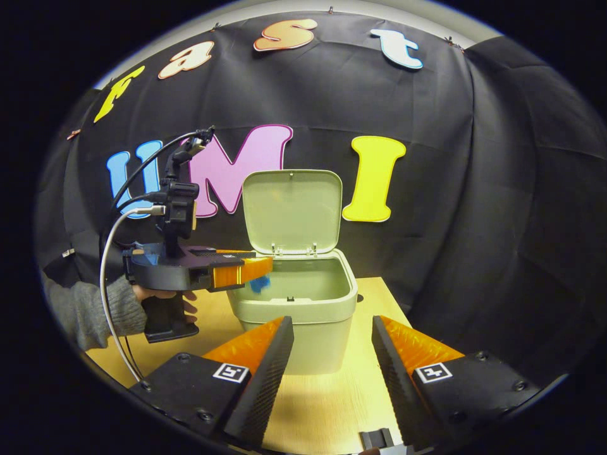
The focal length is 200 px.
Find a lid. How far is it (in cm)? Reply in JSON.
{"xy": [291, 196], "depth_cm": 38.0}
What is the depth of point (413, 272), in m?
0.777
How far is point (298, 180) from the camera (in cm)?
36.4
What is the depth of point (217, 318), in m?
0.511
